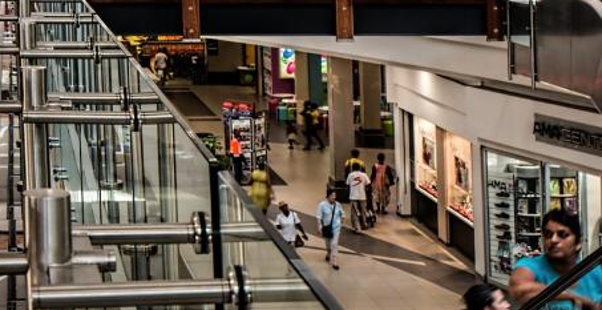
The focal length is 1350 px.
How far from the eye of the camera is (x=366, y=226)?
976 inches

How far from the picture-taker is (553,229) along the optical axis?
613 centimetres

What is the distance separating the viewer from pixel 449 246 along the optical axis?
23154mm

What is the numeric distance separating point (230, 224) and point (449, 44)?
62.1 ft

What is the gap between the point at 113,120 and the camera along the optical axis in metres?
2.45

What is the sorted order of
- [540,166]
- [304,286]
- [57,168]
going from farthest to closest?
[540,166], [57,168], [304,286]

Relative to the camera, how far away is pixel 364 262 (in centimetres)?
2162

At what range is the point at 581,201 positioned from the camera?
1856 cm

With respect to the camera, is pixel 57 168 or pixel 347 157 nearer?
pixel 57 168

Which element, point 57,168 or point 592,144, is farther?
point 592,144

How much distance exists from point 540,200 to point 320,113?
16.6 metres

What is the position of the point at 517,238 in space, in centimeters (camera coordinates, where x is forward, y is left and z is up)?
(2050, -329, -127)

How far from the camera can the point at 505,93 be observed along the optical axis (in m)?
19.2

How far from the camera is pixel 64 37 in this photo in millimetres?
5288

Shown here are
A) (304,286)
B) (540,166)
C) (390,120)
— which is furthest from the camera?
(390,120)

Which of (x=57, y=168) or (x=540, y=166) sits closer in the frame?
(x=57, y=168)

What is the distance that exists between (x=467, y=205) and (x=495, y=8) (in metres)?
5.20

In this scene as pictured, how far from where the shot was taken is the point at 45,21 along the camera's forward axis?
405cm

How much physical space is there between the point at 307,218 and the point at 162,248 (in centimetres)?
2344

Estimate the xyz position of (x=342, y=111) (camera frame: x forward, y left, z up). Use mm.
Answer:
(30474, -931, 991)

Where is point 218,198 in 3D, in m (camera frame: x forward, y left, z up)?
(1.64, 0.10, -0.05)

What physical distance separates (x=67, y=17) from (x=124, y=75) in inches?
56.7

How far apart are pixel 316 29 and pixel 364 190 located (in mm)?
6440
